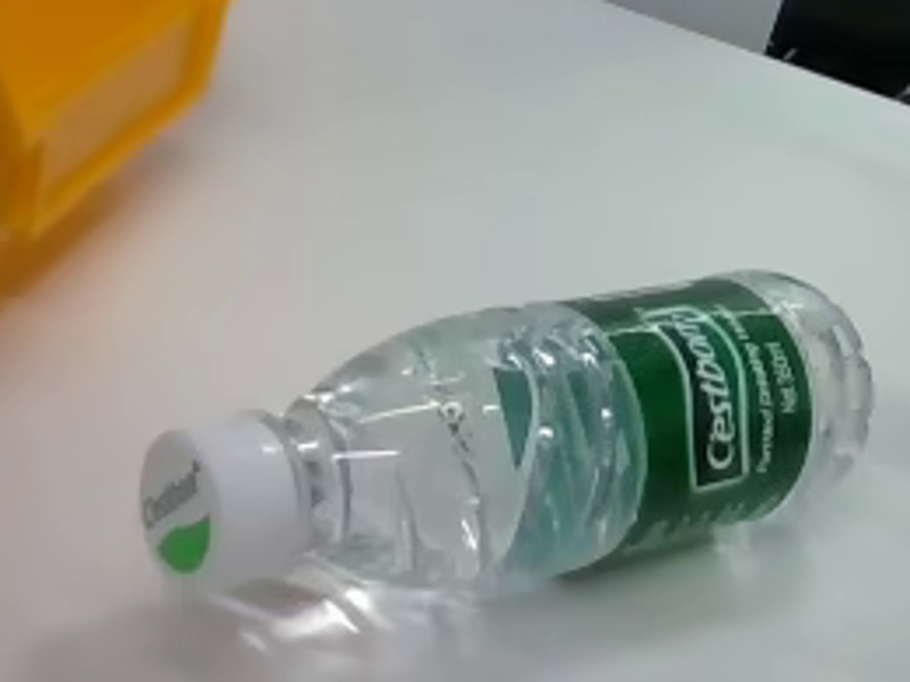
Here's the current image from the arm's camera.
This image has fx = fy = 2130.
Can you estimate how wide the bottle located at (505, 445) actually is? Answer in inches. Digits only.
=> 2.3
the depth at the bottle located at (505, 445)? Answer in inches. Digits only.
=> 17.2
